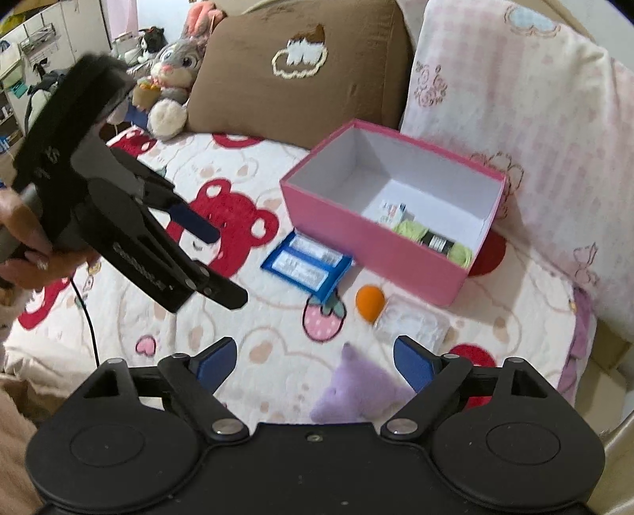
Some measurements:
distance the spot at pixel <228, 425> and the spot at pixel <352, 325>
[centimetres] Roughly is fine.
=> It's about 34cm.
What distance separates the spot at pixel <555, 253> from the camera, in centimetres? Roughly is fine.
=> Depth: 33cm.
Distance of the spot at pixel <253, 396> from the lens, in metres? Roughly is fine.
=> Close to 0.35m.
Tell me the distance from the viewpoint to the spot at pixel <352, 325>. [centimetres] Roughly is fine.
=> It's 39cm away.
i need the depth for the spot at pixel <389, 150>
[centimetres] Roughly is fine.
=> Estimated at 46cm.
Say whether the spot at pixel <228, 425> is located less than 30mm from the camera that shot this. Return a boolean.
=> false
